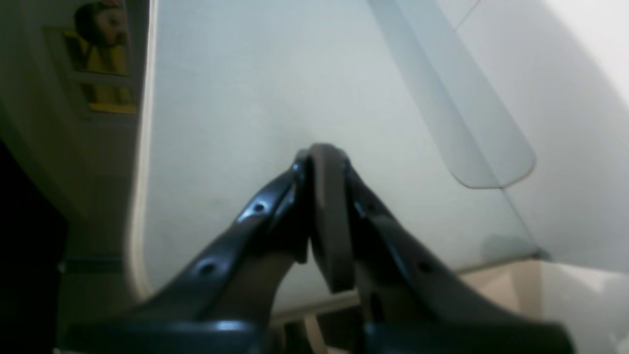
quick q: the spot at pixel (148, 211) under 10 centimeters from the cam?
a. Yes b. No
b. No
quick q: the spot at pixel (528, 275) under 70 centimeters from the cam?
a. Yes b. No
a. Yes
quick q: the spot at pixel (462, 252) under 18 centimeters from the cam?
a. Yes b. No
b. No
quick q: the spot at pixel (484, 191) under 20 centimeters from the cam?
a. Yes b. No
b. No
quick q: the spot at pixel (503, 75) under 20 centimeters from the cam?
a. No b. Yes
a. No
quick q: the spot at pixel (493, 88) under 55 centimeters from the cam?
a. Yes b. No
a. Yes
